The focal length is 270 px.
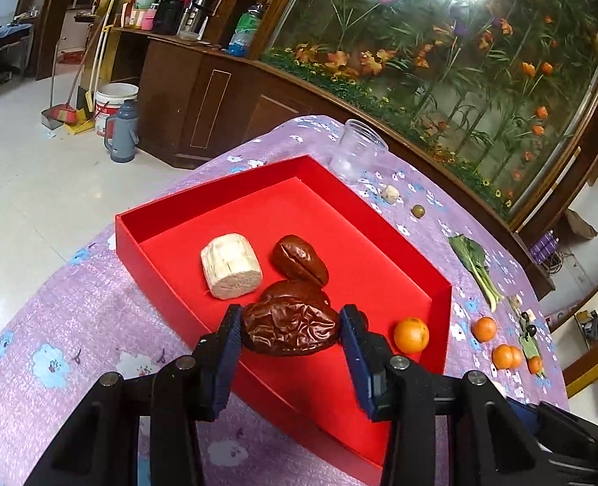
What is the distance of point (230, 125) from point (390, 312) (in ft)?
4.74

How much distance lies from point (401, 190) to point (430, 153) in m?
0.95

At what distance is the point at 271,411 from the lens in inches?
4.66

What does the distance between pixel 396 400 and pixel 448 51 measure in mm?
1503

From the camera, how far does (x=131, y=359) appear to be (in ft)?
0.38

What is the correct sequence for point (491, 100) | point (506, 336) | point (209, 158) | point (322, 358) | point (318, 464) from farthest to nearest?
point (209, 158) → point (491, 100) → point (506, 336) → point (322, 358) → point (318, 464)

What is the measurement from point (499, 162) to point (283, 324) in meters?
1.67

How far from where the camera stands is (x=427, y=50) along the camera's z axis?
950 mm

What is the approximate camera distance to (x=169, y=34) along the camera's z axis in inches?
39.53

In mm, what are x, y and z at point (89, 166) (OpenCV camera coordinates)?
(-1203, -439, 1134)

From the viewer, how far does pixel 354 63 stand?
42.80 inches

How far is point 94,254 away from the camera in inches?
5.69

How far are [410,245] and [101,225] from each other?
1233 mm

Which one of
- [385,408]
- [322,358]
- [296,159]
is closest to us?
[385,408]

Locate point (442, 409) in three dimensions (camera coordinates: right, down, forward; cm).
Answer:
(4.5, 5.2, 6.2)

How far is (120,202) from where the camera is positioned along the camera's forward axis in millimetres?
1103

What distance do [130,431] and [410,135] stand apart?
1.48 metres

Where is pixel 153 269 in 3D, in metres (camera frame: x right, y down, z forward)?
(-0.072, 0.013, 0.118)

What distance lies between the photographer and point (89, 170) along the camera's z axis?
3.684 feet

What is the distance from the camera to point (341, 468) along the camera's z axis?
4.59 inches

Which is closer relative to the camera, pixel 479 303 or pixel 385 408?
pixel 385 408

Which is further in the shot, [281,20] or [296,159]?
[281,20]

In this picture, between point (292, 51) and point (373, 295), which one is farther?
point (292, 51)
